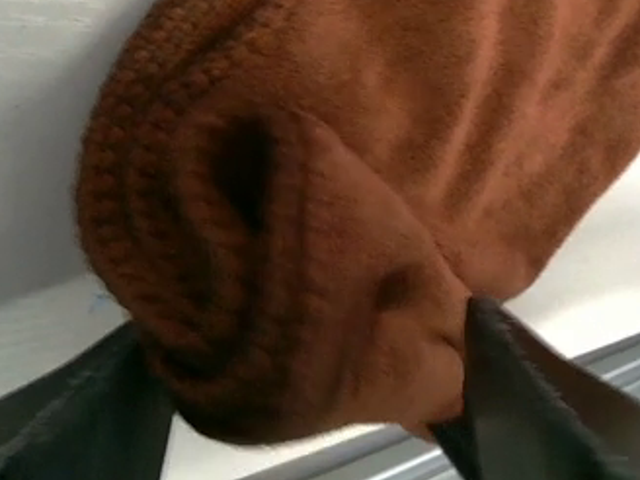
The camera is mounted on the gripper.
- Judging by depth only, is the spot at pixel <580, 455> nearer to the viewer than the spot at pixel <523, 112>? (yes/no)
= yes
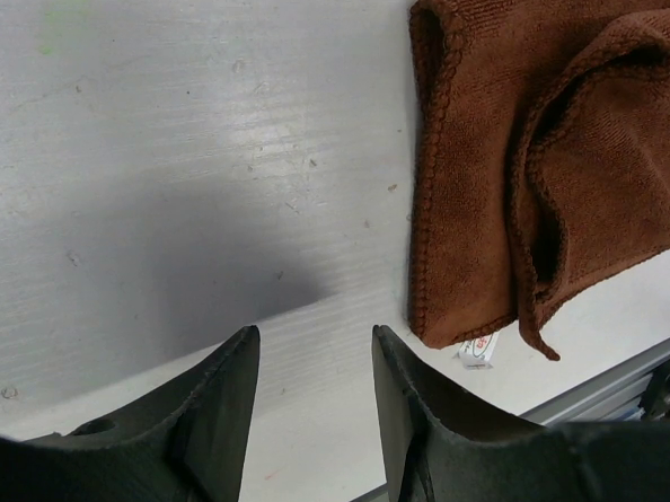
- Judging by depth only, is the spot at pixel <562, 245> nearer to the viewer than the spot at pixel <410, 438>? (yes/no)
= no
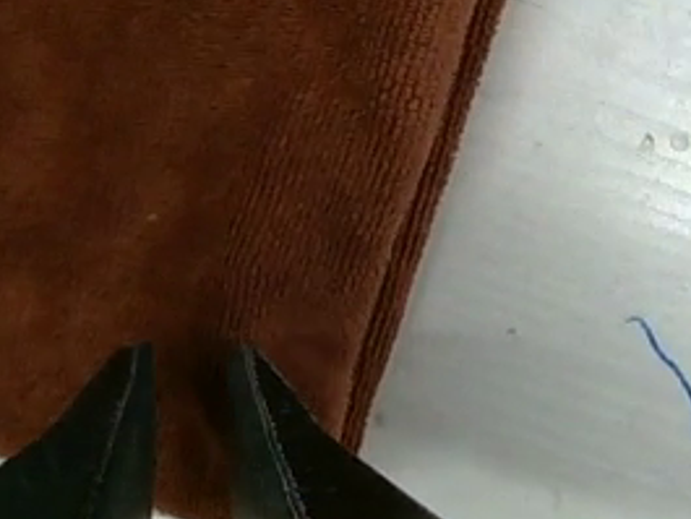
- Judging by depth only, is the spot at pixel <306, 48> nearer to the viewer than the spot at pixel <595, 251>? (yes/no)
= yes
